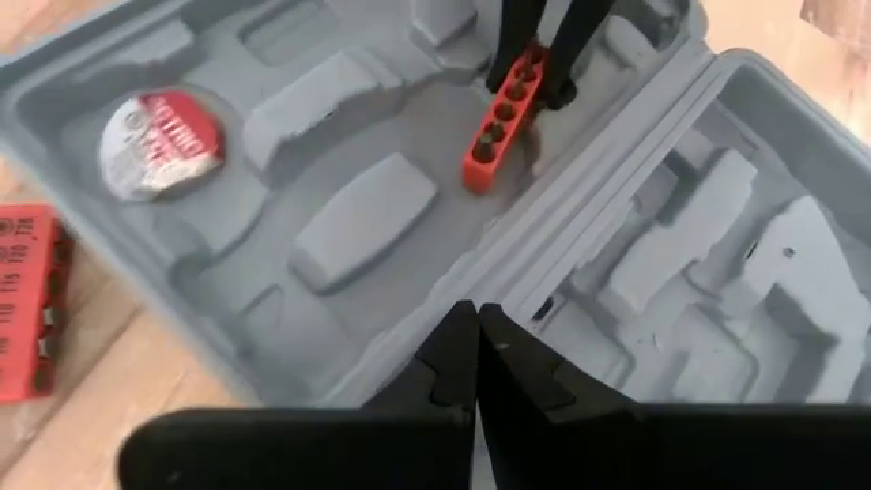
Give me the depth of the red round label at (161,131). Use inches. Answer in JSON.
Answer:
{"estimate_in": 5.2}
To grasp the red round label at (161,131), what opening width is needed in inches? Answer in JSON.
Answer:
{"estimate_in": 1.4}
